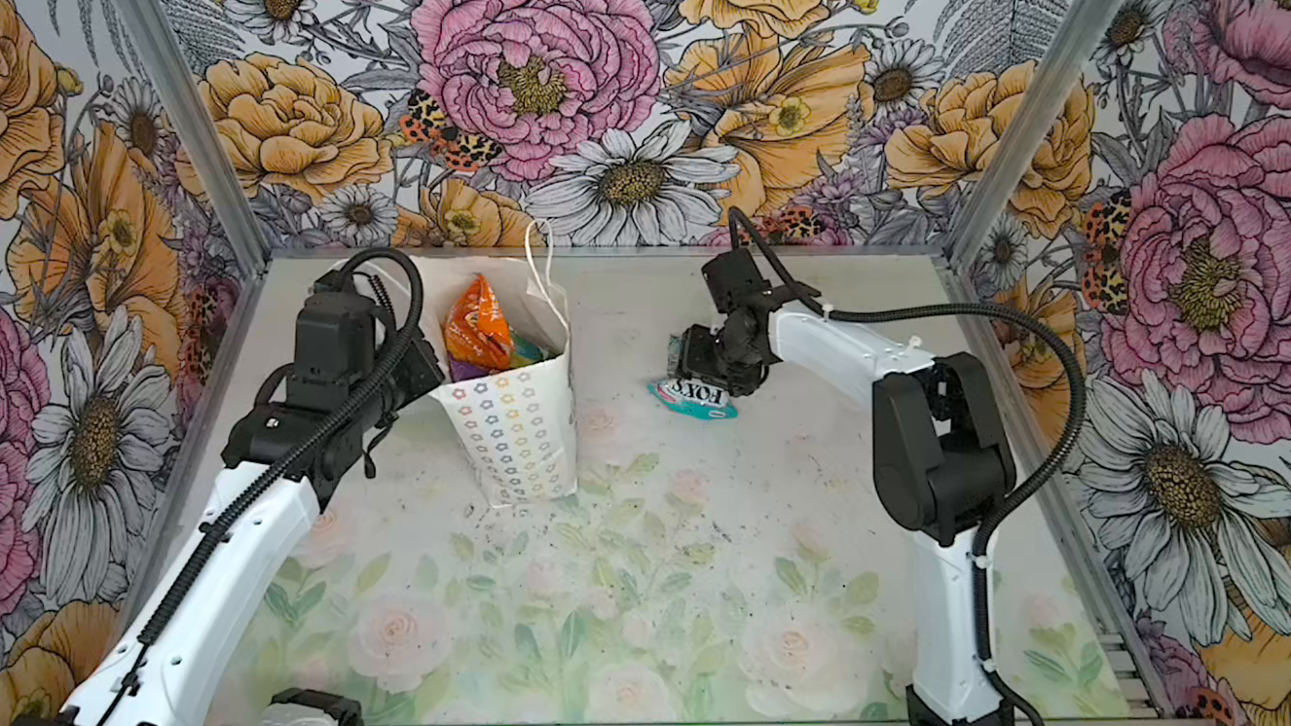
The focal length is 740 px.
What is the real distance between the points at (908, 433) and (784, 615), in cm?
38.7
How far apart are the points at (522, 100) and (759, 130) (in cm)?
35.3
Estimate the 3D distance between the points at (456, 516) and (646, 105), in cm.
62.6
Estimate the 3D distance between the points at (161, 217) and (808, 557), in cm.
95.9
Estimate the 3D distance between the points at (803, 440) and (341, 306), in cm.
66.9
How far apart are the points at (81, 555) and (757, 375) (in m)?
0.829
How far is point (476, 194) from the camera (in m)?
1.187
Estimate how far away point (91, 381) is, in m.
0.859
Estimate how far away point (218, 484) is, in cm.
51.5
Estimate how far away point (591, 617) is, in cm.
86.2
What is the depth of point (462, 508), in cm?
95.0
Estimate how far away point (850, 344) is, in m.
0.666
